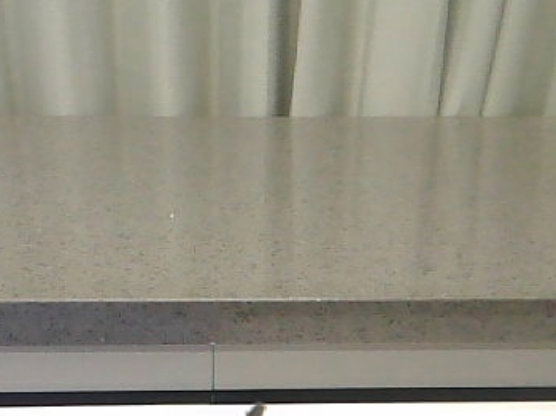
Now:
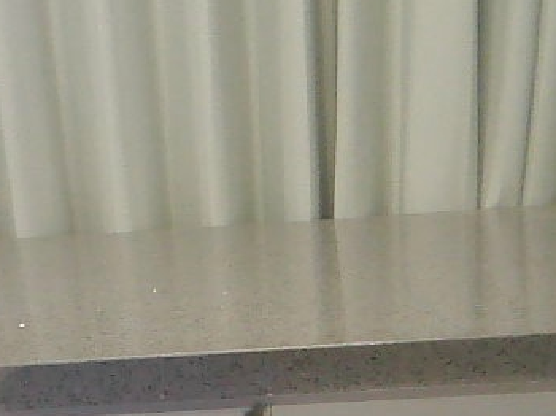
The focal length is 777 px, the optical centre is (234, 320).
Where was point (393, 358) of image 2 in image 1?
[337, 314]
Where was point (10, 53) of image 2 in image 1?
out of view
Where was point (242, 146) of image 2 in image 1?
[198, 32]
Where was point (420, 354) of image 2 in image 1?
[363, 312]
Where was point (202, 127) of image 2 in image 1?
[156, 7]
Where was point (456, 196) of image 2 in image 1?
[417, 101]
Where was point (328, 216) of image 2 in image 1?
[284, 113]
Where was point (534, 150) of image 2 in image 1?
[501, 58]
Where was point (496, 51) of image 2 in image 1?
out of view
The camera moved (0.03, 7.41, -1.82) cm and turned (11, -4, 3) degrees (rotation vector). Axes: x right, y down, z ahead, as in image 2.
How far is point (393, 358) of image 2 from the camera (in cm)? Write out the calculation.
Same point in image 1: (337, 314)
Lens distortion: small
Without the rotation = (337, 314) rotated by (-11, 4, -3) degrees = (399, 459)
Parallax in y = 459 - 358 = 101 px
Pixels from centre = 459 - 320 = 139 px
Depth = (focal length * move down - pixels from centre * move ahead) / parallax = (777 * 7.41 - 139 * (-1.82)) / 101 = (5757.57 - (-252.98)) / 101 = 6010.55 / 101 = 59.5 cm
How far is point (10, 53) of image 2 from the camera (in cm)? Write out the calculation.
Same point in image 1: out of view, so can't triangulate
Depth ~ 111.5 cm
